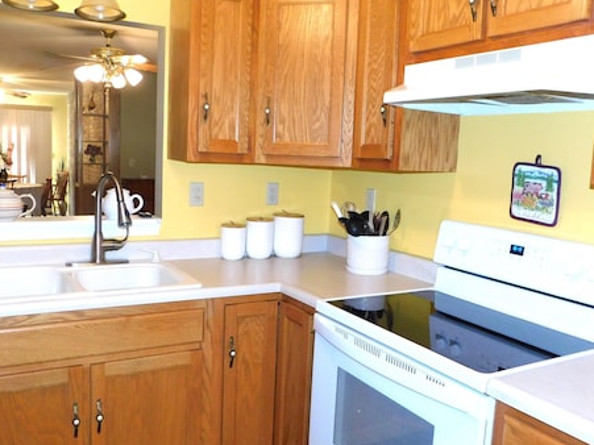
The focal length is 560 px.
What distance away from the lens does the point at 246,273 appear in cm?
227

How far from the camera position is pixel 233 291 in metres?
2.04

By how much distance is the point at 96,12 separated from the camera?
194 centimetres

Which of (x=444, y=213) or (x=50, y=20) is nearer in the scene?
(x=444, y=213)

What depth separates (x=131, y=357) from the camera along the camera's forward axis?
1906mm

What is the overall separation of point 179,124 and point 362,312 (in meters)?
1.10

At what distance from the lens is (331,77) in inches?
86.5

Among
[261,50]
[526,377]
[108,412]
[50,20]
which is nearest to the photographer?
[526,377]

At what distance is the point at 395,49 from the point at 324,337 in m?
1.04

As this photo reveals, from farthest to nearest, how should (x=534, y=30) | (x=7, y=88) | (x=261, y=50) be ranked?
(x=7, y=88) → (x=261, y=50) → (x=534, y=30)

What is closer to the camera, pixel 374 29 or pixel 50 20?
pixel 374 29

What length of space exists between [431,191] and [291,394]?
97cm

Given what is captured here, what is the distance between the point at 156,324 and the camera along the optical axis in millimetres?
1926

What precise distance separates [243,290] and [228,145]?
1.95 feet

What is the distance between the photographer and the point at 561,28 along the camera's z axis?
4.77ft

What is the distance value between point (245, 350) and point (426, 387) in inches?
34.3

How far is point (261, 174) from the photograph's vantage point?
8.82 ft

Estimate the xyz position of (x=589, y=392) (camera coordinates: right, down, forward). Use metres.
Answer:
(0.64, 0.37, 1.22)

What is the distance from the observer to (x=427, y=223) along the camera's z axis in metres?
2.29

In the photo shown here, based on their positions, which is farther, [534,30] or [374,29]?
[374,29]

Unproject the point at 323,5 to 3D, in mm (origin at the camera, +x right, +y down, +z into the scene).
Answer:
(103, -849, 2187)

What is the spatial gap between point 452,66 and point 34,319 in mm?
1529

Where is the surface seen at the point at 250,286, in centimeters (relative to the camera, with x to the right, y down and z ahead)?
(-17, 24, 207)
